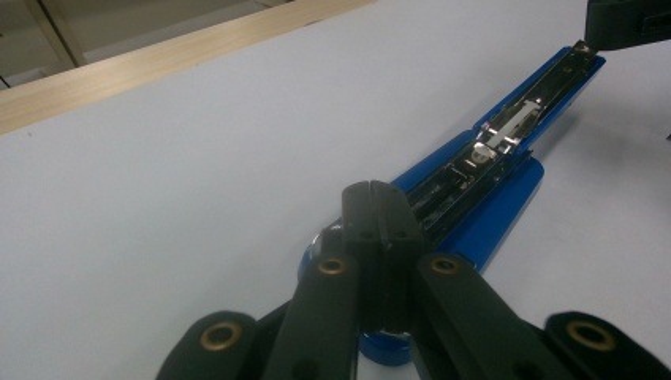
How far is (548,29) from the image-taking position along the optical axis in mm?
316

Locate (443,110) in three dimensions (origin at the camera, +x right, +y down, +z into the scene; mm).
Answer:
(72, -52, 225)

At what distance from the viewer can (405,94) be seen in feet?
0.774

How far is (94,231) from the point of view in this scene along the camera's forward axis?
15.4 centimetres

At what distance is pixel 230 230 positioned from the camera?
0.514ft

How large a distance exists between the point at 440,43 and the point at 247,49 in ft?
0.530

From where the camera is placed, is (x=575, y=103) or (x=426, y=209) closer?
(x=426, y=209)

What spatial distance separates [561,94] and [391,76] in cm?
11.1

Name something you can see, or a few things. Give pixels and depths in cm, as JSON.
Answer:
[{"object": "stapler", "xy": [481, 167], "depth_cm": 14.6}]

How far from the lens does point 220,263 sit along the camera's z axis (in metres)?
0.145

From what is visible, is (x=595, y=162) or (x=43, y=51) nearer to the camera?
(x=595, y=162)

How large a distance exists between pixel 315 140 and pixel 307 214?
5.5cm

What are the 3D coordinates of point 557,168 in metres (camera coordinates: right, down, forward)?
(0.125, -0.012, 0.190)

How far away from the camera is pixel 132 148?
0.630ft

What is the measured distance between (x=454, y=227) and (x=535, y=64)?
213 mm

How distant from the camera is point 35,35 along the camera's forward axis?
1.029 m

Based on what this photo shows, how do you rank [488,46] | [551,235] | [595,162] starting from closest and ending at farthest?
1. [551,235]
2. [595,162]
3. [488,46]

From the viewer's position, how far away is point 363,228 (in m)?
0.086
